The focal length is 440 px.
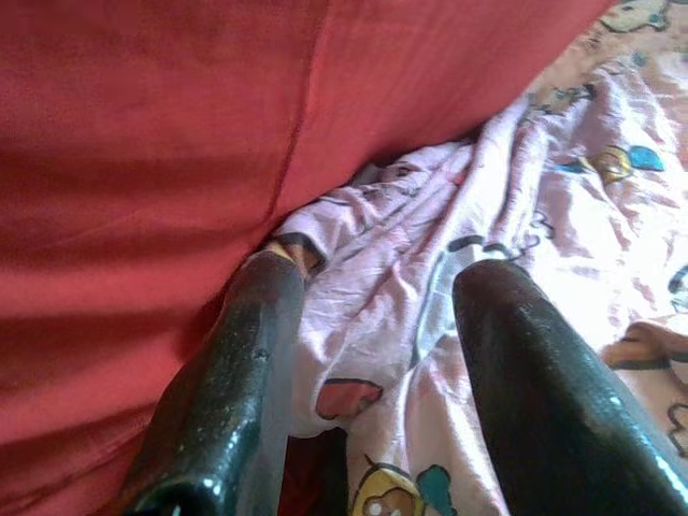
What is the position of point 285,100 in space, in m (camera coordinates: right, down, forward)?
(-0.025, -0.065, 0.180)

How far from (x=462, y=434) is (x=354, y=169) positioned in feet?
0.783

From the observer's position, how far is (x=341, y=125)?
25.4 centimetres

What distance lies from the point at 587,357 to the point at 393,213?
0.342 meters

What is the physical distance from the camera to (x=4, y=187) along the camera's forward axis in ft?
0.371

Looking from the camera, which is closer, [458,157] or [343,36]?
[343,36]

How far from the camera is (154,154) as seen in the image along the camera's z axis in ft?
0.477

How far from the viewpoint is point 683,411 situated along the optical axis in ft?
1.082

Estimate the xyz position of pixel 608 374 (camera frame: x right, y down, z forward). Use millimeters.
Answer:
(39, 17, 63)

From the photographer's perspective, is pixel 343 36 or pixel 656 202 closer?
pixel 343 36

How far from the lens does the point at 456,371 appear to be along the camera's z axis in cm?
37.0

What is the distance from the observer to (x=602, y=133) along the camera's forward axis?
60.9cm

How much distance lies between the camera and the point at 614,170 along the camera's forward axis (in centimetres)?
56.5

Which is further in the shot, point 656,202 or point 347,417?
point 656,202

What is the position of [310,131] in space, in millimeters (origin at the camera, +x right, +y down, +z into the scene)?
(-19, -64, 222)

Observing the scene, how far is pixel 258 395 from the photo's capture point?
0.060 metres

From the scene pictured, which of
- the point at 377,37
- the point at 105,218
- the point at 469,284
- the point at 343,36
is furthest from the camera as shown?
the point at 377,37

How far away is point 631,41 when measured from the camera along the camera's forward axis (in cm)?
90.3

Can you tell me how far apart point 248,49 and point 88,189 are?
0.068 meters

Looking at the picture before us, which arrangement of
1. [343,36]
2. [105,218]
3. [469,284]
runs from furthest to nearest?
[343,36] → [105,218] → [469,284]

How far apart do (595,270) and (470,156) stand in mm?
181

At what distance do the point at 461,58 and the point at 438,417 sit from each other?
0.285 m

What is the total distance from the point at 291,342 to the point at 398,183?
33.8 centimetres
